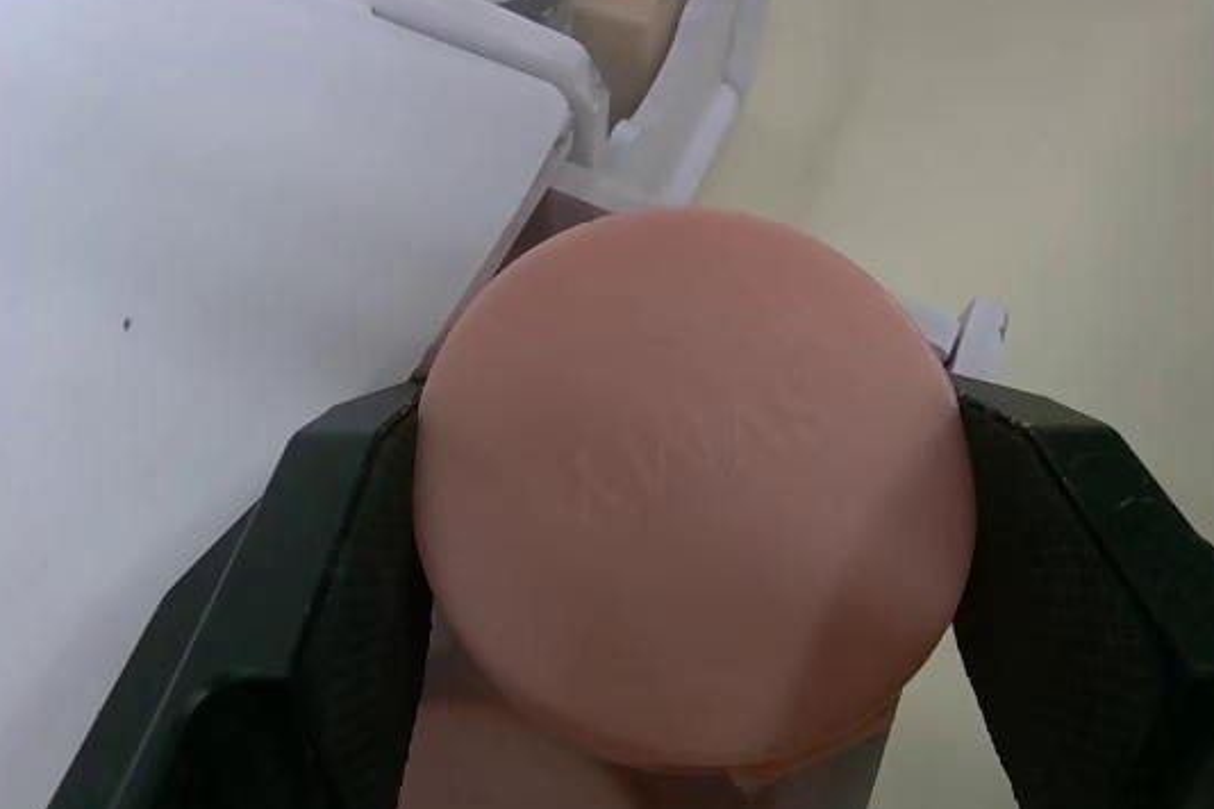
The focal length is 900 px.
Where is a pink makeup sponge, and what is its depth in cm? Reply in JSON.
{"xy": [696, 478], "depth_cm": 8.0}
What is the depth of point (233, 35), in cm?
13.2
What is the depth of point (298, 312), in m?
0.110
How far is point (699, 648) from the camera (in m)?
0.075
